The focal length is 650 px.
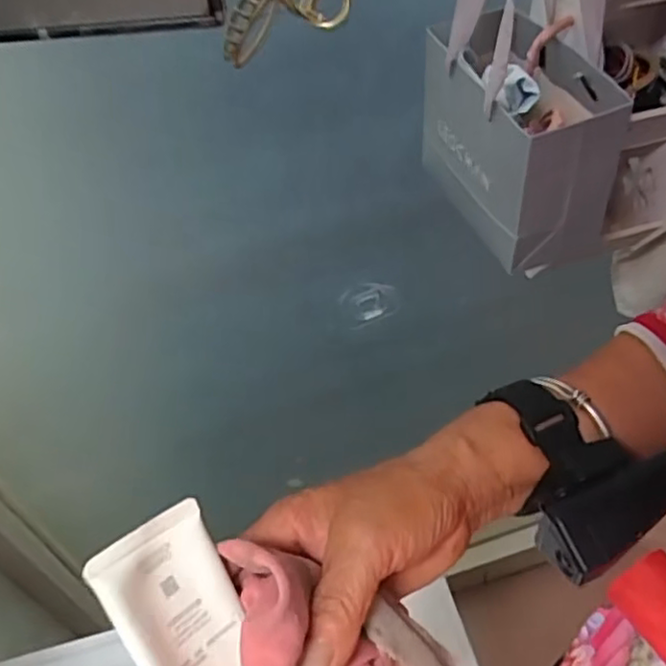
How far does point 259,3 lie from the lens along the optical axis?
0.340 m

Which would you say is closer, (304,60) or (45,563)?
(304,60)

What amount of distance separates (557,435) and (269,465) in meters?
0.594

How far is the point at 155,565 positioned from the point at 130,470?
0.595 meters

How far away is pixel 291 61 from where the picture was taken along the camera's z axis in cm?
47.0

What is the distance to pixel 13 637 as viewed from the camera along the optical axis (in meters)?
0.714

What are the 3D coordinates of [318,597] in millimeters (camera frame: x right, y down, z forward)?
(-5, 100, 246)

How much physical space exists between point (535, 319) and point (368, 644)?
0.523 metres

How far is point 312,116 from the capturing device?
51.1cm

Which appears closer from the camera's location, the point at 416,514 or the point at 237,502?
the point at 416,514

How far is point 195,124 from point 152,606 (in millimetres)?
367

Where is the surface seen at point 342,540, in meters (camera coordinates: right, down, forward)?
(0.004, 0.081, 0.253)

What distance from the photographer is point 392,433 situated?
0.851m

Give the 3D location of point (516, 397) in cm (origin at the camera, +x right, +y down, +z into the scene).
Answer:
(9.2, 3.3, 32.4)

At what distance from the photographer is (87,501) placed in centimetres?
79.9

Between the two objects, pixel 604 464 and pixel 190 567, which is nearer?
pixel 190 567

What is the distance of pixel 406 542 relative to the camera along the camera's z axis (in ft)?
0.847

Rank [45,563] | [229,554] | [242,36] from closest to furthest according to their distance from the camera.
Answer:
[229,554] → [242,36] → [45,563]

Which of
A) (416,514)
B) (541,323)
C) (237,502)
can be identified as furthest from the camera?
(237,502)

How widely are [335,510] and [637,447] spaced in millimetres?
158

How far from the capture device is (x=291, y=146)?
1.722ft

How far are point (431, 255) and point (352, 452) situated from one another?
1.077 ft

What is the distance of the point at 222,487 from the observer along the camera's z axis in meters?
0.865
